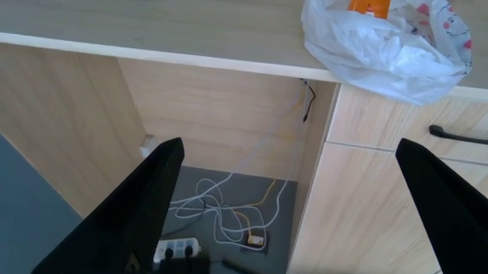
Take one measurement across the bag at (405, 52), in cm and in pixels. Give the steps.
Physical size ≈ 23.7 cm
Endpoints: (309, 52), (471, 52)
Size in the image = 471 − 309 = 162 px
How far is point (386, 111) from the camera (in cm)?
44.5
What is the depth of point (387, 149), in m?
0.51
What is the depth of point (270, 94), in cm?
100.0
